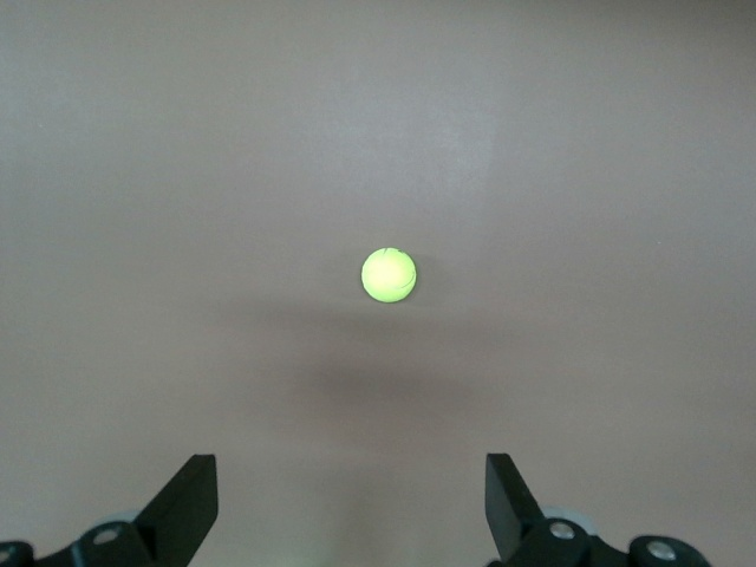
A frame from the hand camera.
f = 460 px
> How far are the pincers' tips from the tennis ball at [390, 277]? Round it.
38 centimeters
